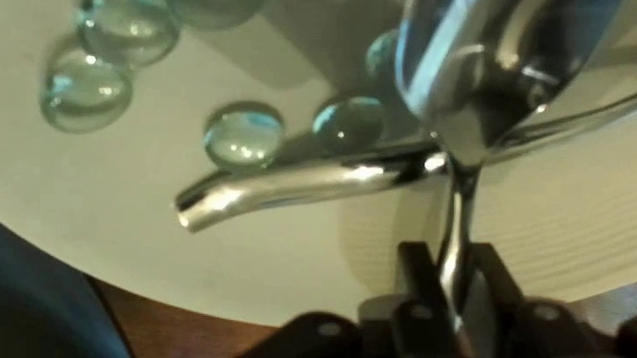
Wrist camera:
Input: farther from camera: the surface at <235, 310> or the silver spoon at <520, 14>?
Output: the surface at <235, 310>
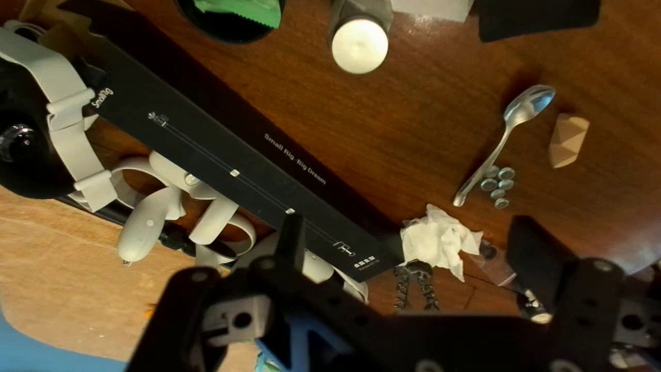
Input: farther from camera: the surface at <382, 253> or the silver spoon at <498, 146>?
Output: the surface at <382, 253>
